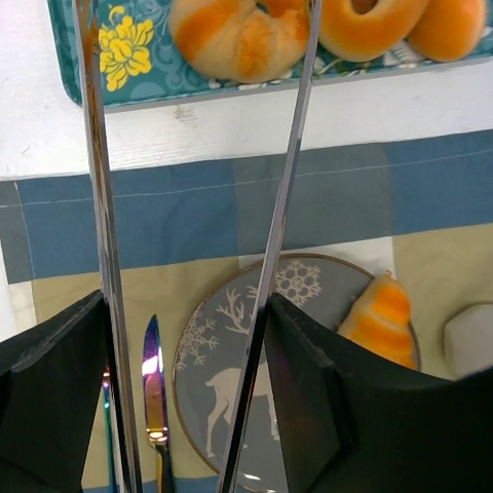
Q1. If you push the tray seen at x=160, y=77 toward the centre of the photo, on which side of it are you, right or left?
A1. Left

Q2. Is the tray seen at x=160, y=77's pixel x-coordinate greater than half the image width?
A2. No

